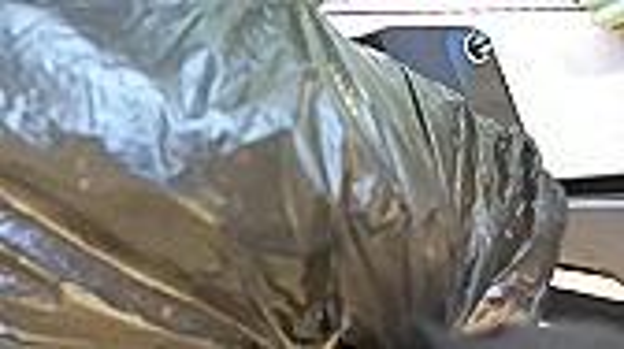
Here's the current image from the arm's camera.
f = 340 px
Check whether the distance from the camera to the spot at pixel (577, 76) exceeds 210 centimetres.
No.
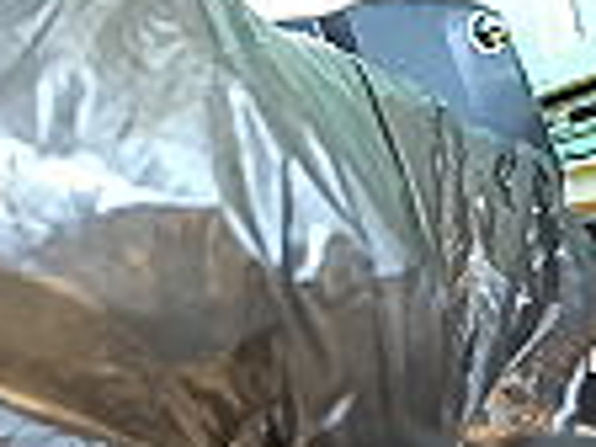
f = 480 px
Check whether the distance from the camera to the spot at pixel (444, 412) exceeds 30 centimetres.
No.
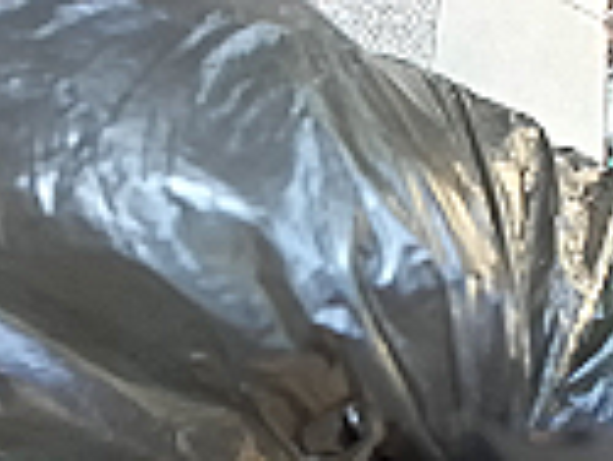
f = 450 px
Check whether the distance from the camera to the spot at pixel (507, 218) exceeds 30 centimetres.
No.
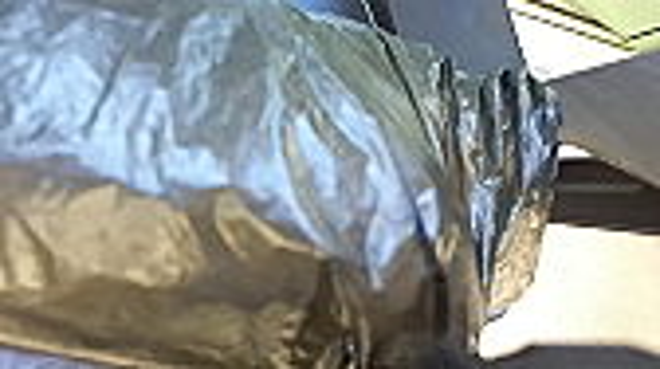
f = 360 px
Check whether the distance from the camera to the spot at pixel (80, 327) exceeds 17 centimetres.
No.
